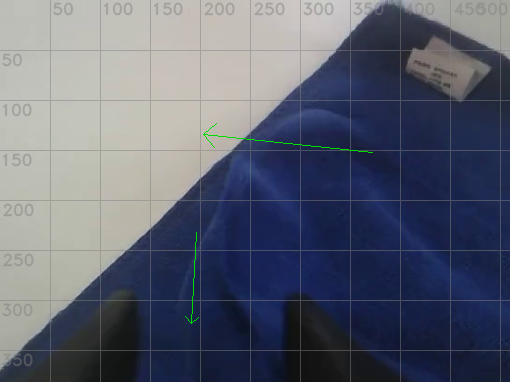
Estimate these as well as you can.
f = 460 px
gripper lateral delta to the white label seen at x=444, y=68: Right: 0.097 m
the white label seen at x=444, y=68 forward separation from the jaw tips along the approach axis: 0.093 m
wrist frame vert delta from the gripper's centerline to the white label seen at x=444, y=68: Up: 0.058 m
